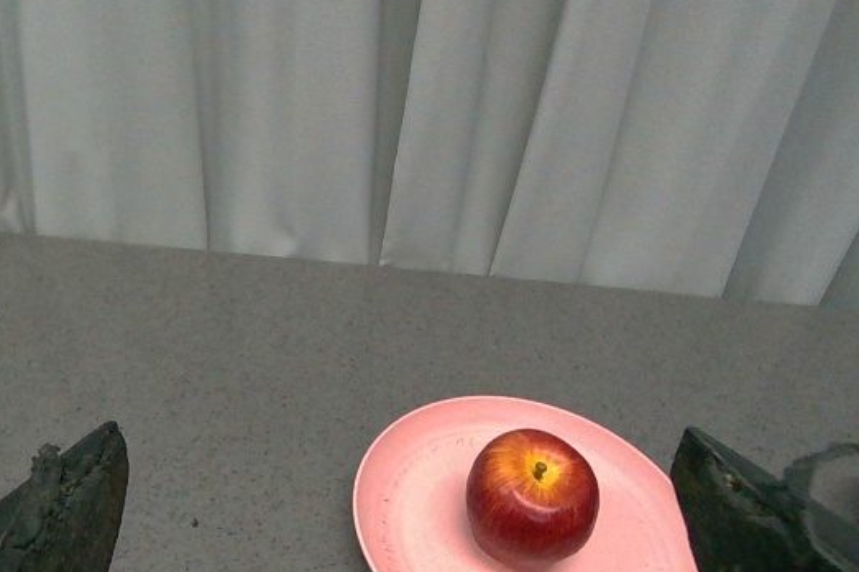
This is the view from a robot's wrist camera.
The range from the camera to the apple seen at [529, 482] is 15.3 inches.
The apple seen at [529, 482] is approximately 3.1 inches in width.
